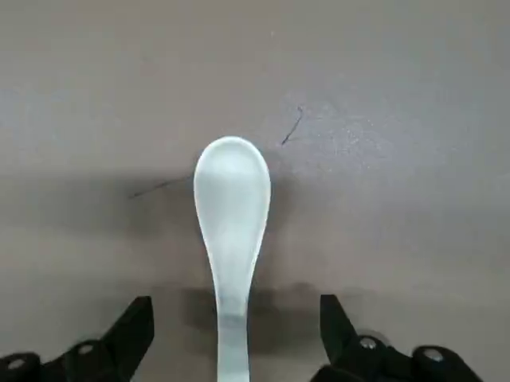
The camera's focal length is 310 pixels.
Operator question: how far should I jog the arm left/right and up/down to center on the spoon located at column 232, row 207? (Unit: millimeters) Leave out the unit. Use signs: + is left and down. +2, -49
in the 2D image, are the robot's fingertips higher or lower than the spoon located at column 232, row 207 lower
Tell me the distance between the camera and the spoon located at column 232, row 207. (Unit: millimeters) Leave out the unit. 140
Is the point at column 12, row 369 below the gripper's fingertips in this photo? yes
